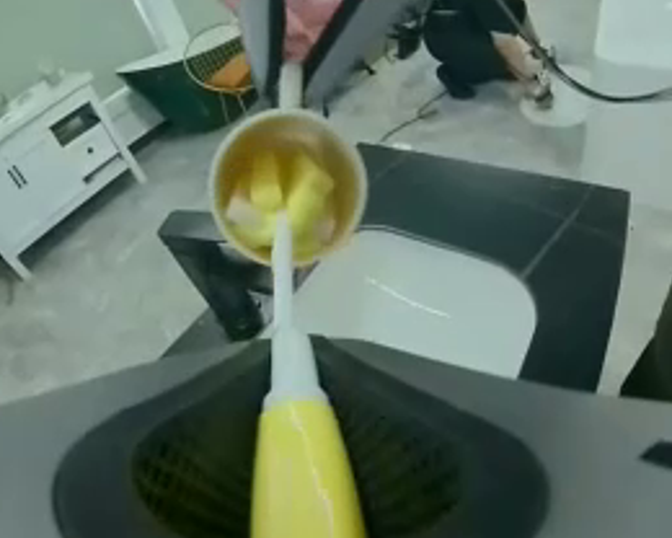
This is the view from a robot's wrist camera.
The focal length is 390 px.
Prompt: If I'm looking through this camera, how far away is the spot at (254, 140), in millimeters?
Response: 181 millimeters

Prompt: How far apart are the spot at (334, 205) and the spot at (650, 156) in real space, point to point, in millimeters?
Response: 1574 millimeters

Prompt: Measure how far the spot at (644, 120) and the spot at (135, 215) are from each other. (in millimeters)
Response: 2455 millimeters

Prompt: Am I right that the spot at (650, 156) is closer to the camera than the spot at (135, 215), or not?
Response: yep

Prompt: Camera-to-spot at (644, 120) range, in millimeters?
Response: 1131 millimeters

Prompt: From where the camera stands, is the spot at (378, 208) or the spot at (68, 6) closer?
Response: the spot at (378, 208)

